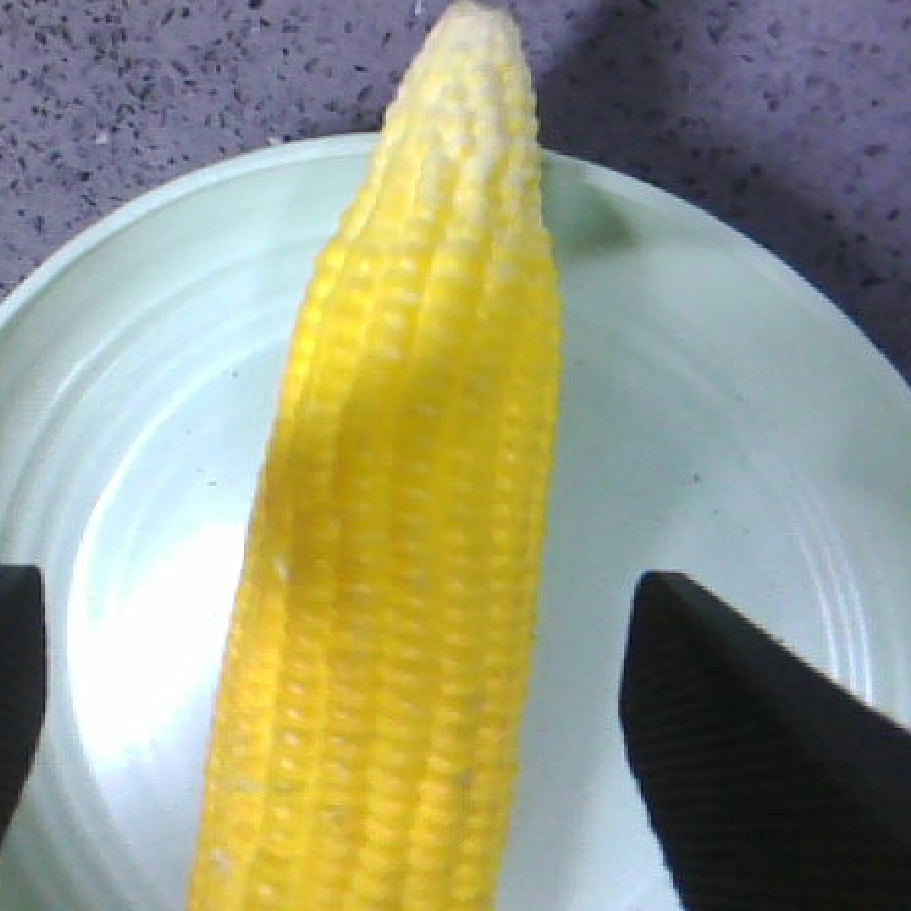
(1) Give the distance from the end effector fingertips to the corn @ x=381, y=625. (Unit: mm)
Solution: ~16 millimeters
